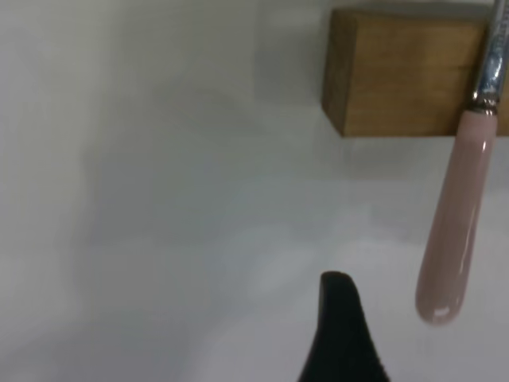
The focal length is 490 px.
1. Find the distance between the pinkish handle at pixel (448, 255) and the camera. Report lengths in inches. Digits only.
5
